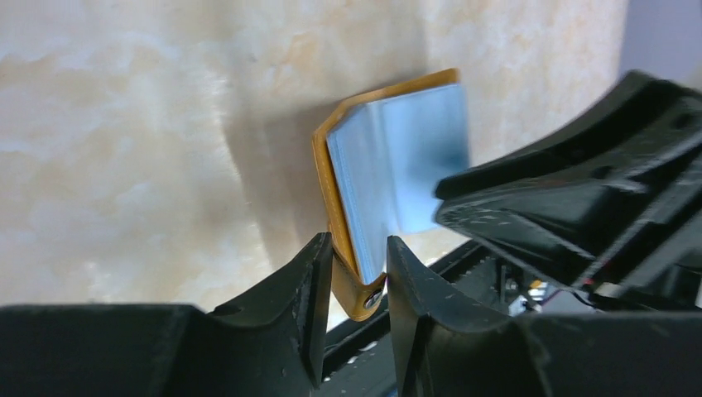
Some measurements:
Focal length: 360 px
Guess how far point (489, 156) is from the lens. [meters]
0.34
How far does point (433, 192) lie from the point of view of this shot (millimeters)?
220
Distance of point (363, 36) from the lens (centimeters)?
21
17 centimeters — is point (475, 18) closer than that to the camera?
No
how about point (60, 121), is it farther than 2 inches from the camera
Yes
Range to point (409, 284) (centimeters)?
9
